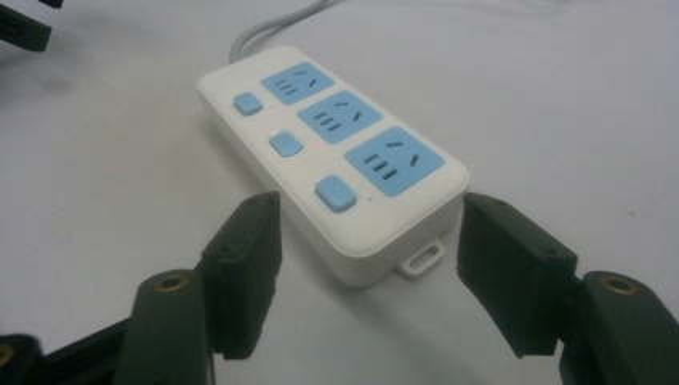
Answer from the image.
camera depth of the surface at <381, 217>: 13.8 centimetres
more distant: the surface at <582, 64> or the surface at <117, 267>: the surface at <582, 64>
depth of the power strip @ <337, 153>: 16.3 centimetres
sensor-to-surface at <577, 156> distance: 19.3 centimetres
sensor-to-surface at <588, 194> distance: 17.6 centimetres
